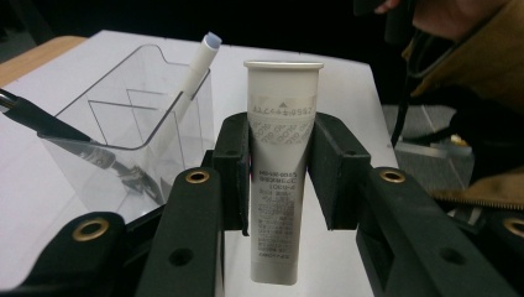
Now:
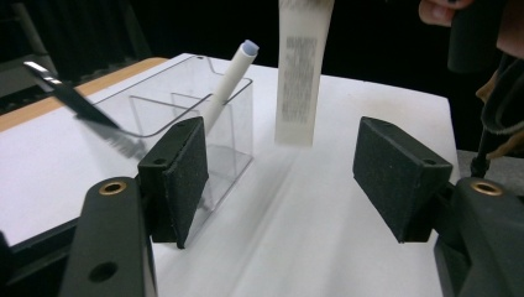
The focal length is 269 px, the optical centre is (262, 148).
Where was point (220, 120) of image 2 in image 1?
[187, 115]
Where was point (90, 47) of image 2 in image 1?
out of view
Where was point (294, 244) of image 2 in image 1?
hidden
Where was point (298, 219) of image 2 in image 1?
hidden
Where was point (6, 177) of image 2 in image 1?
out of view
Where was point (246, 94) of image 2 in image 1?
[206, 84]
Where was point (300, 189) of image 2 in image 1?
hidden
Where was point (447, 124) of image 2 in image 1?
[374, 90]
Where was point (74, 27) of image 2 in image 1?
out of view
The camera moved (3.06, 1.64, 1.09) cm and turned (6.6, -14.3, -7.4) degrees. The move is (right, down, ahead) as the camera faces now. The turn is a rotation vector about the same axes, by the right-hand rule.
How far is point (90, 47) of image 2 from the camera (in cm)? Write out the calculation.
Same point in image 1: out of view, so can't triangulate
Depth by eye ≈ 200.7 cm
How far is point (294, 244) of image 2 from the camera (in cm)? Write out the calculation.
Same point in image 1: hidden, so can't triangulate
Depth by eye ≈ 20.4 cm
